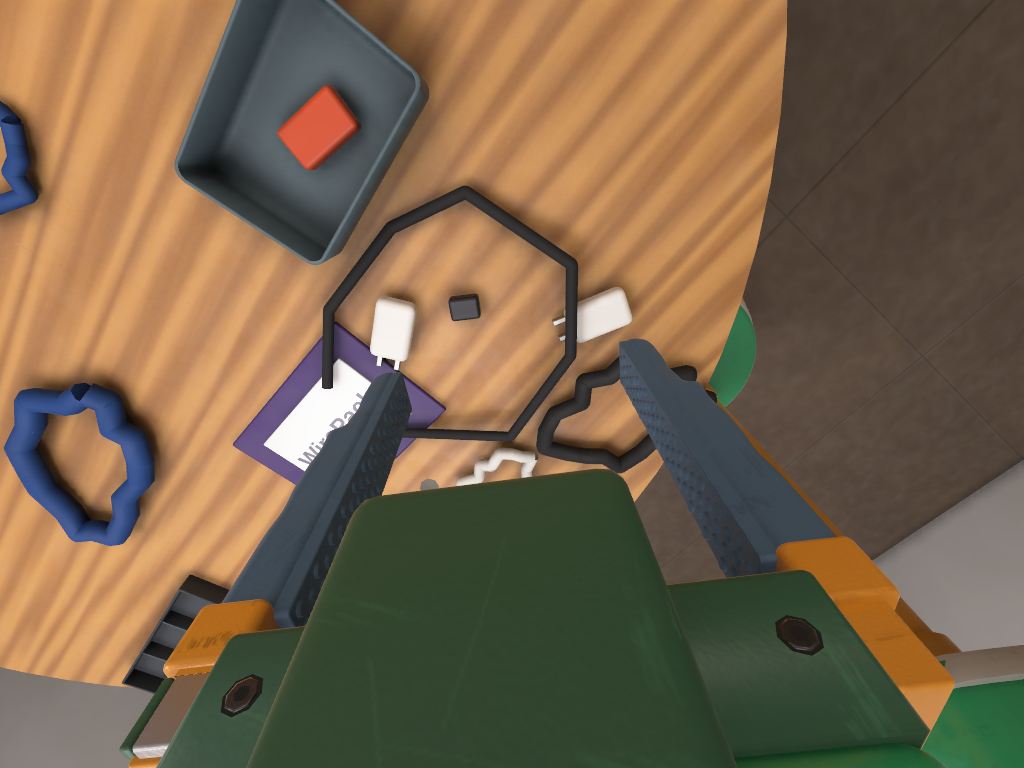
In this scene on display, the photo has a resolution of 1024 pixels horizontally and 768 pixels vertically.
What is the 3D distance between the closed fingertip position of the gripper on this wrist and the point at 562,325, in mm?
245

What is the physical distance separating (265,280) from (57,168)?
0.526 ft

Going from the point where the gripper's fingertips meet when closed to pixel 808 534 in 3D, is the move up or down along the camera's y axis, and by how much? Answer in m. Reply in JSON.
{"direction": "down", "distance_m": 0.029}

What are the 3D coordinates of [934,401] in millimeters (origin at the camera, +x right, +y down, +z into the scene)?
(1225, 51, 1290)

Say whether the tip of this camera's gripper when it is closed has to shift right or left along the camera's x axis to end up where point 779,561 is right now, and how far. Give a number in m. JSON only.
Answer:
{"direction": "right", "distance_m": 0.044}

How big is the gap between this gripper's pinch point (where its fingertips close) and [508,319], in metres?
0.24

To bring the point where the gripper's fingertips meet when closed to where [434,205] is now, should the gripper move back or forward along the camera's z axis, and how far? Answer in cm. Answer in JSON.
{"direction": "forward", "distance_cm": 17.7}

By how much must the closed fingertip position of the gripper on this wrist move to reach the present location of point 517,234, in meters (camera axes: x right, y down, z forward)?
(0.004, -0.116, 0.184)

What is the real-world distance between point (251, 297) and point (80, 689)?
6.126 ft

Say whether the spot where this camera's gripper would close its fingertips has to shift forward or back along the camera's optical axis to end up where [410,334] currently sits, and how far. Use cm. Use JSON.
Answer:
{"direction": "forward", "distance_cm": 21.9}

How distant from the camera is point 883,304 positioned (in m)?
1.16

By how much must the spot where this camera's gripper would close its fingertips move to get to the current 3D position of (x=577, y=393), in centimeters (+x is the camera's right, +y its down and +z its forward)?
(6.2, 1.2, 25.0)

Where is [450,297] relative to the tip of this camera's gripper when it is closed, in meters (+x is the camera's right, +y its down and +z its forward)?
(-0.053, -0.072, 0.216)

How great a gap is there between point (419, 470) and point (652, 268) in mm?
304

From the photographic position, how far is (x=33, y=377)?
1.357ft

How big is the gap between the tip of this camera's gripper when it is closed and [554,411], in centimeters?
26.3

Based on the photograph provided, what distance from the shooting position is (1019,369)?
4.102 feet

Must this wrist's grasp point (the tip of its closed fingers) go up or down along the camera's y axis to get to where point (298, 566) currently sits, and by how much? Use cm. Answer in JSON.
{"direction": "down", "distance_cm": 3.8}

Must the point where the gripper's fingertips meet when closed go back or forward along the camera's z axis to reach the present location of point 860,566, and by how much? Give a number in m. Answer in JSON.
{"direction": "back", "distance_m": 0.101}

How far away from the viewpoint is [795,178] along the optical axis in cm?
101.7
